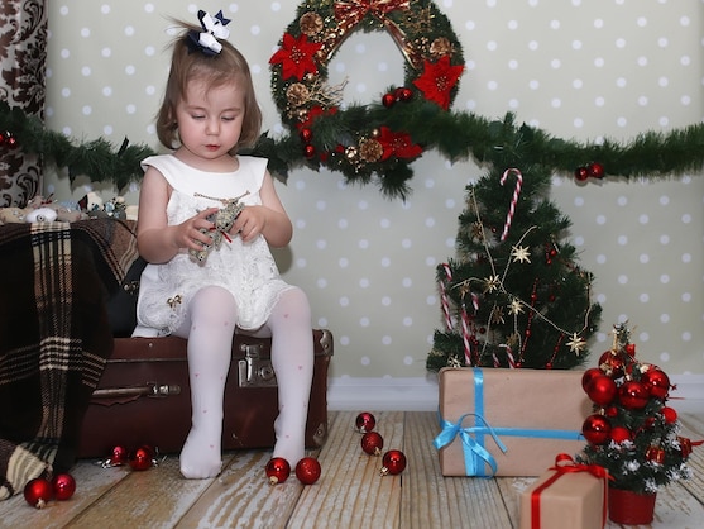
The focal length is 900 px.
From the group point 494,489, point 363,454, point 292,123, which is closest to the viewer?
point 494,489

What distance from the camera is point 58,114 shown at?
2.77 m

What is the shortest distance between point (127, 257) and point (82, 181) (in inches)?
29.0

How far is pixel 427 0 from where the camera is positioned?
260 centimetres

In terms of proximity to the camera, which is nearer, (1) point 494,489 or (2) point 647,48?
(1) point 494,489

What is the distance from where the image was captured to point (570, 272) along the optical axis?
239 centimetres

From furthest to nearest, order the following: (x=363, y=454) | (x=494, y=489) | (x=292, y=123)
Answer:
(x=292, y=123) > (x=363, y=454) > (x=494, y=489)

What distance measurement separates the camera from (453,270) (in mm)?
2441

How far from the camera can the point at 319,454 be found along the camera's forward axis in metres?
2.05

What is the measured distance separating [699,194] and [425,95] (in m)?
0.89

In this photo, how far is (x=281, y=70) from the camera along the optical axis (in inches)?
101

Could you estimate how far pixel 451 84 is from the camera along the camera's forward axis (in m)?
2.55

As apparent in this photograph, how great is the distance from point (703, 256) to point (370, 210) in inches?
39.9

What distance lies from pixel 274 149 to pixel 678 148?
3.66ft

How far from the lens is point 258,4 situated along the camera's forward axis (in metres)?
2.71

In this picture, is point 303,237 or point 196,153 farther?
point 303,237

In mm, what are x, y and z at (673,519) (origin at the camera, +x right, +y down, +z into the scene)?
(552, 438, 1539)

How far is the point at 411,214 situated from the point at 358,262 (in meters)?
0.22

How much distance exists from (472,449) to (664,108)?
1412 mm

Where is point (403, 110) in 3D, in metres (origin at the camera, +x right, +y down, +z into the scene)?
(0.14, -0.42, 2.43)

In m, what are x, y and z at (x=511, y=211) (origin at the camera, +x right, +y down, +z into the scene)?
(0.41, -0.14, 2.31)

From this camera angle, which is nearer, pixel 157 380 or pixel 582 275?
pixel 157 380

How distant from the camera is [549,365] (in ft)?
7.46
